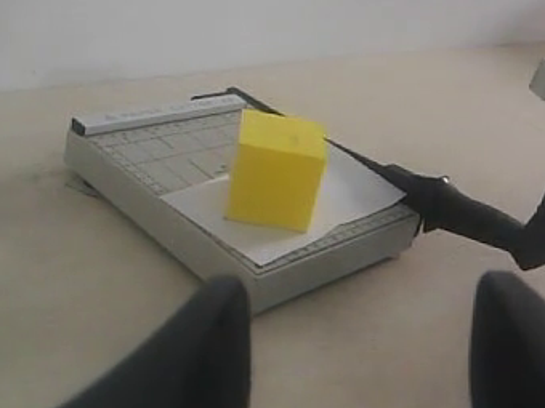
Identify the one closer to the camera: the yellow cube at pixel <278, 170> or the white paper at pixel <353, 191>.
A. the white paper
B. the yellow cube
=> B
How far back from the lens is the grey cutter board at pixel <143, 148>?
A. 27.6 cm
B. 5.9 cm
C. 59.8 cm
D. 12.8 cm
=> C
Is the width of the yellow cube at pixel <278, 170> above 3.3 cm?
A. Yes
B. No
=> A
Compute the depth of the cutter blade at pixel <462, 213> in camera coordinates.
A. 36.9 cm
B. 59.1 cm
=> B
